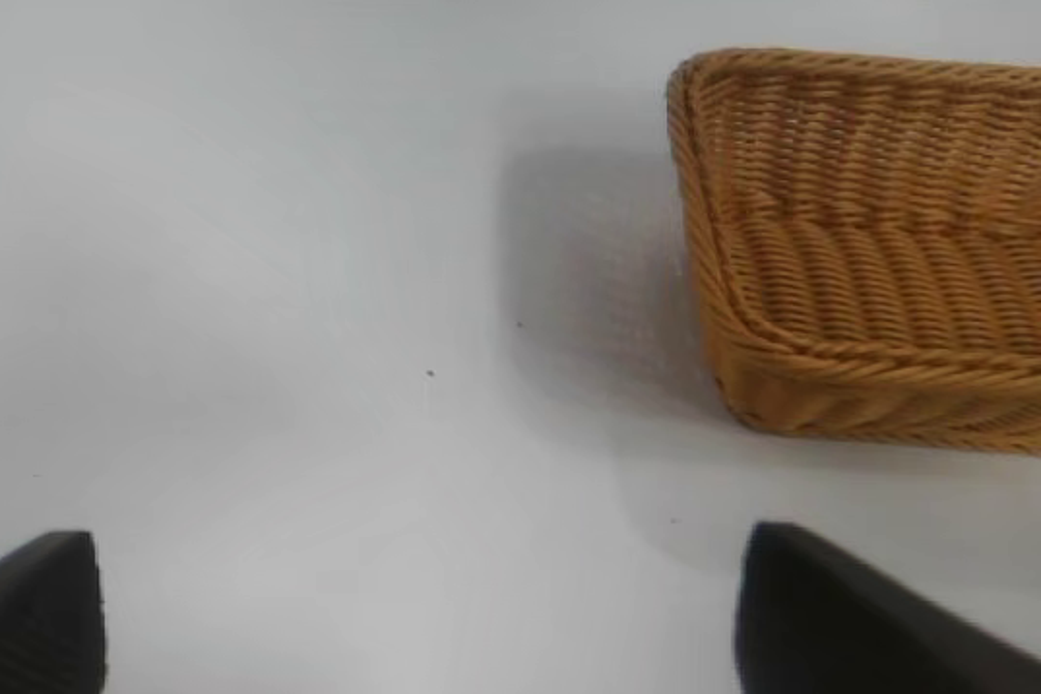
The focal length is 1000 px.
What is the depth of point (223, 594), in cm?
38.7
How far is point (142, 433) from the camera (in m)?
0.430
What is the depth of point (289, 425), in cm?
43.6
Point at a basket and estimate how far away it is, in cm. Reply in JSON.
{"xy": [861, 190], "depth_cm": 50.6}
